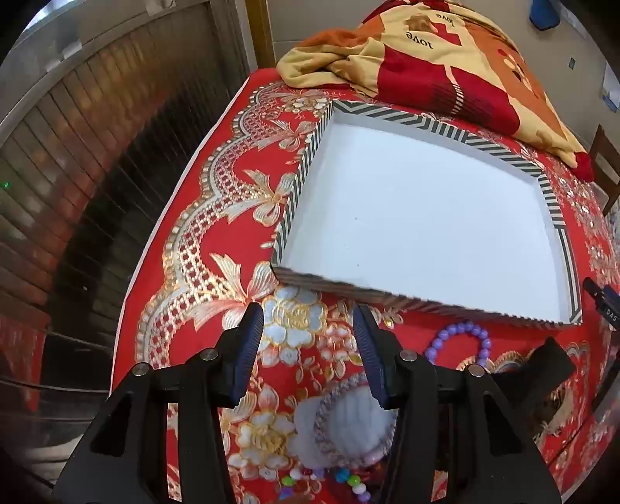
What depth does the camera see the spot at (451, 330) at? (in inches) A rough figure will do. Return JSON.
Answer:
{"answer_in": 6}
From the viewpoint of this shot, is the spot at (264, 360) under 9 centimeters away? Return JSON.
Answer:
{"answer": false}
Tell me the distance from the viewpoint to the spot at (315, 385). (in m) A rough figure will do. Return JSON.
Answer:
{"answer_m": 0.16}
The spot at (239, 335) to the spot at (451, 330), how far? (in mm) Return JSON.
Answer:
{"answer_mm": 160}
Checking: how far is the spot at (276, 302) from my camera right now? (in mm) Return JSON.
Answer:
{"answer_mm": 184}
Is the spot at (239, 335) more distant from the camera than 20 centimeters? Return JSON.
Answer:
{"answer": false}
